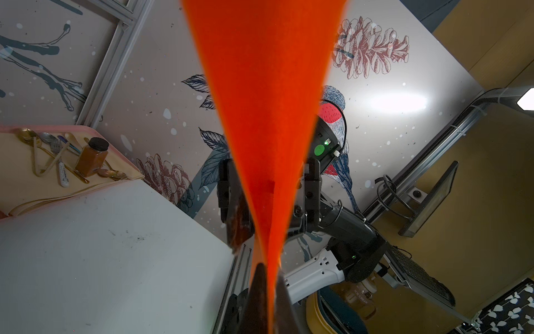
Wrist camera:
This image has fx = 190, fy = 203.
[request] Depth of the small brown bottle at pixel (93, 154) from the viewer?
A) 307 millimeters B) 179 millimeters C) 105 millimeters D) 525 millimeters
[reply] D)
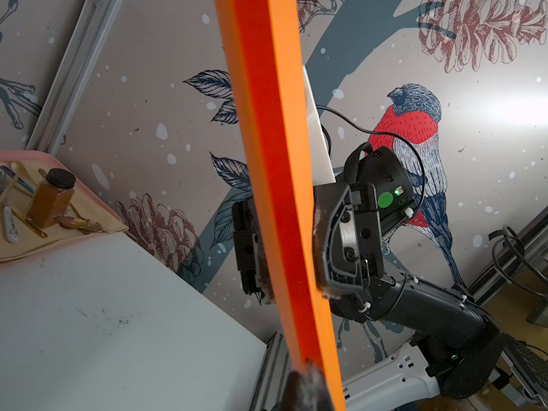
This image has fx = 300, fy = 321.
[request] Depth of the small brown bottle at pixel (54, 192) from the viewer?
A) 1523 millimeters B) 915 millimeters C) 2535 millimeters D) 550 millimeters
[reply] D)
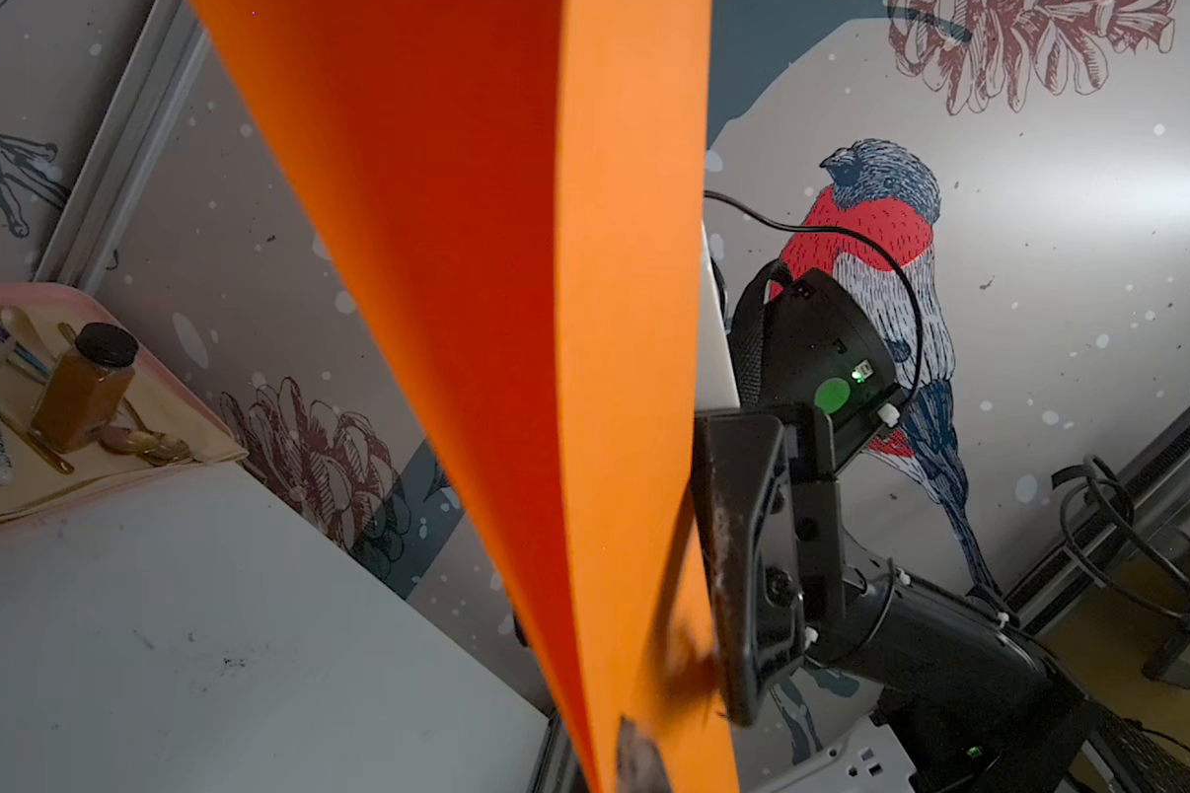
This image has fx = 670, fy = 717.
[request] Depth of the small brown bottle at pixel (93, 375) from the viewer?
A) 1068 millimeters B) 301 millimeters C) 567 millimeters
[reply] C)
